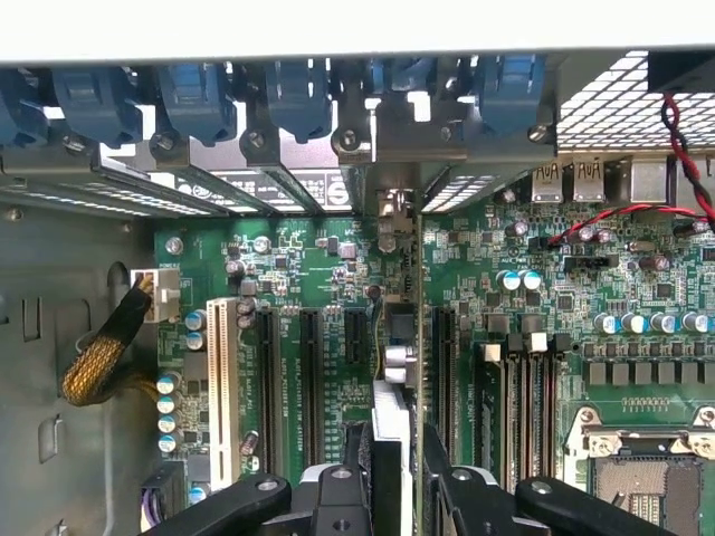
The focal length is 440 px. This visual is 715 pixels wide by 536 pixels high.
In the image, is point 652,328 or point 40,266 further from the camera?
point 652,328

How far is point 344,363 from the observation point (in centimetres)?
20.9

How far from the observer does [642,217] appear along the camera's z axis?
0.661ft

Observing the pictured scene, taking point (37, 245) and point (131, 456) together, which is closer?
point (37, 245)

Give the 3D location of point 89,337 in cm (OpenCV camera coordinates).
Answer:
(-10.2, 2.5, 16.7)

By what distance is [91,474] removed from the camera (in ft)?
0.563

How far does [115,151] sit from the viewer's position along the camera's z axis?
99mm

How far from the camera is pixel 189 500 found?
8.15 inches

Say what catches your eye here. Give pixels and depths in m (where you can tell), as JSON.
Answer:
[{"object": "gpu", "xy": [397, 369]}, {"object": "motherboard", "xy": [302, 268], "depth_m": 0.208}, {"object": "blue latches", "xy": [296, 96], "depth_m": 0.082}]

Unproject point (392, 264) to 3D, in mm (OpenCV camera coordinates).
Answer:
(17, -4, 207)

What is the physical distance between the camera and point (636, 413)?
0.673 ft

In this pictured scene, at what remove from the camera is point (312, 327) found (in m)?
0.202

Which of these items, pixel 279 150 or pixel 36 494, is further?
pixel 36 494

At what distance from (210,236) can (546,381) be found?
171 mm

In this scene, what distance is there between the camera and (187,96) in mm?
82

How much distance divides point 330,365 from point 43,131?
148 millimetres

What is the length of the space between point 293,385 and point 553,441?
125 millimetres

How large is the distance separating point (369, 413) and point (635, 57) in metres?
0.171
